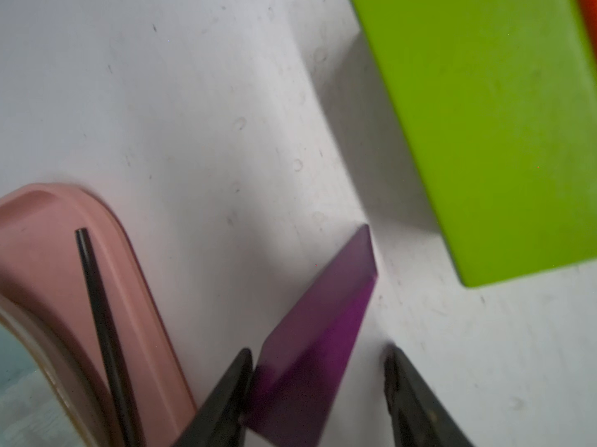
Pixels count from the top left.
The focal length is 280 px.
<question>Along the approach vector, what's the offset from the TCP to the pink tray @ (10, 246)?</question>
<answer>Around 6.4 cm to go.</answer>
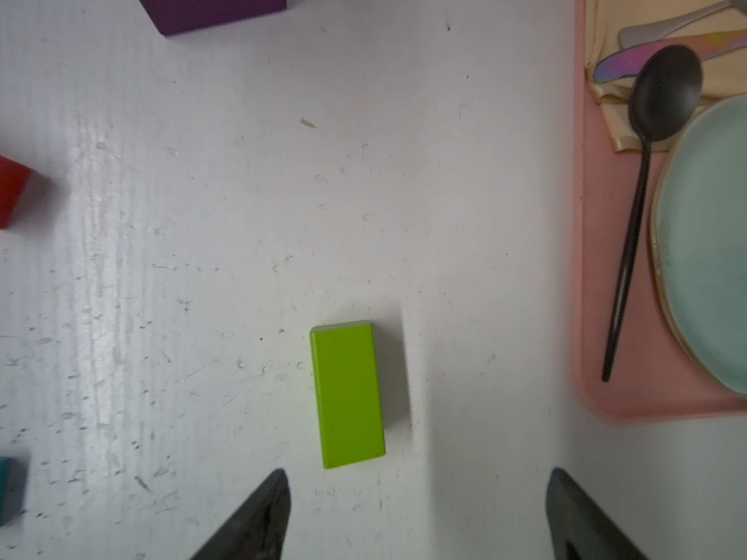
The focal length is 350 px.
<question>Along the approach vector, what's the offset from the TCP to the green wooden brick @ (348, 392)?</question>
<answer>Around 6.3 cm to go.</answer>
